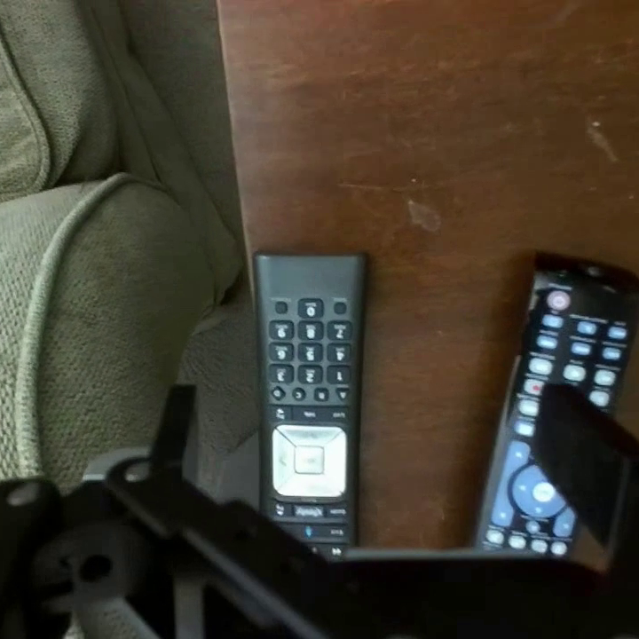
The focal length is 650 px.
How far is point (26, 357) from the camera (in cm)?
26.9
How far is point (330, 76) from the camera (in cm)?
29.4
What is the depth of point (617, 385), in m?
0.28
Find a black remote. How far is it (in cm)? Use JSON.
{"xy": [309, 285], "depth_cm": 28.7}
